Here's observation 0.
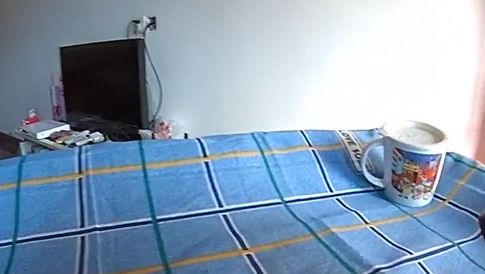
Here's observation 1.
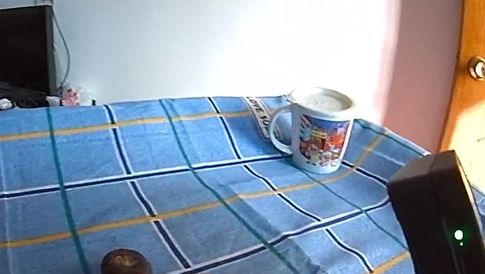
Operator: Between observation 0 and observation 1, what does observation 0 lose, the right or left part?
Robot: right
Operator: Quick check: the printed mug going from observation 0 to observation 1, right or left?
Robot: left
